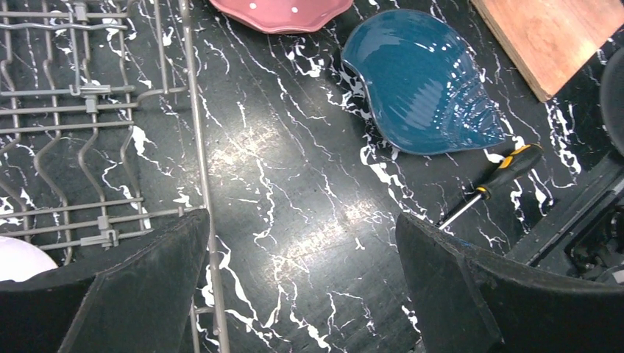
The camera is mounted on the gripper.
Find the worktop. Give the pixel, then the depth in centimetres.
<295, 184>, 33.0 cm
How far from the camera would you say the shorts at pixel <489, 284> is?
I don't see any shorts in this image.
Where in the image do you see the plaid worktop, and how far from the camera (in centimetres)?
I can't find the plaid worktop in this picture.
